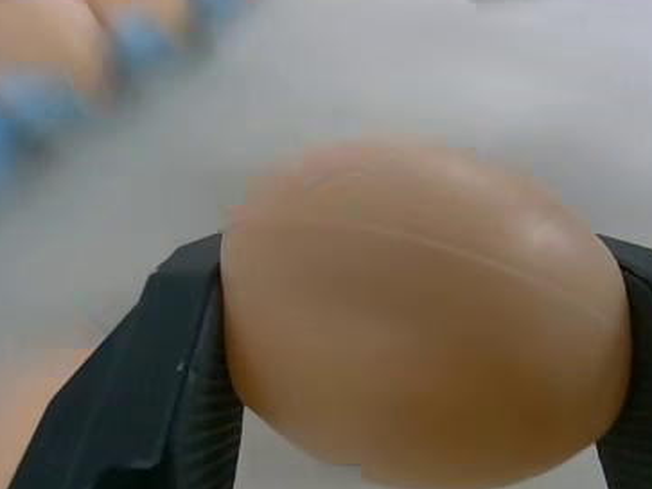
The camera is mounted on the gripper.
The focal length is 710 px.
Is it the case that pixel (x=229, y=40) lies farther from the camera than pixel (x=564, y=214)?
A: Yes
B: No
A
What's the distance to pixel (x=532, y=227) from the camera position?
A: 5 cm
B: 3 cm
C: 7 cm
D: 4 cm
C
Find the depth of pixel (x=633, y=405).
A: 2 cm
B: 8 cm
C: 4 cm
B
What's the depth of pixel (x=444, y=333) in this frame?
A: 4 cm
B: 7 cm
B
